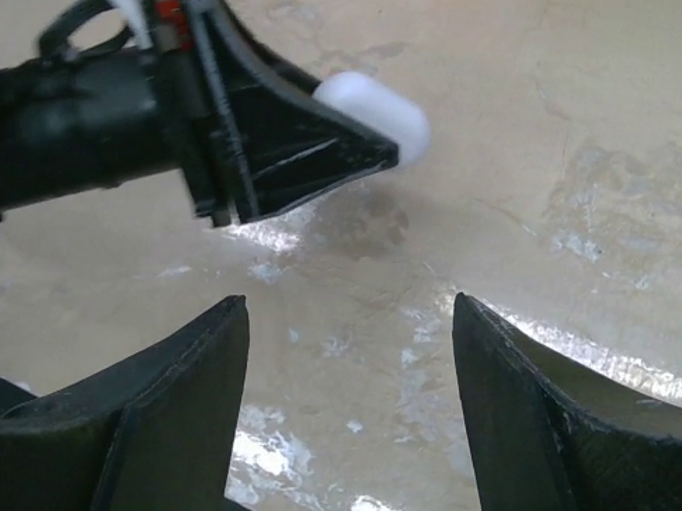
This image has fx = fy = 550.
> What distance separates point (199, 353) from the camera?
about 10.3cm
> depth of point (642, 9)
about 37.5cm
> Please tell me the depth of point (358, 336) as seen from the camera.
about 35.8cm
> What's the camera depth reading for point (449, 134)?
about 38.1cm
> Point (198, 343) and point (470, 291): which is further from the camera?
point (470, 291)
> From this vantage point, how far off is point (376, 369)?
about 35.0cm
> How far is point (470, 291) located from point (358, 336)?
about 7.7cm
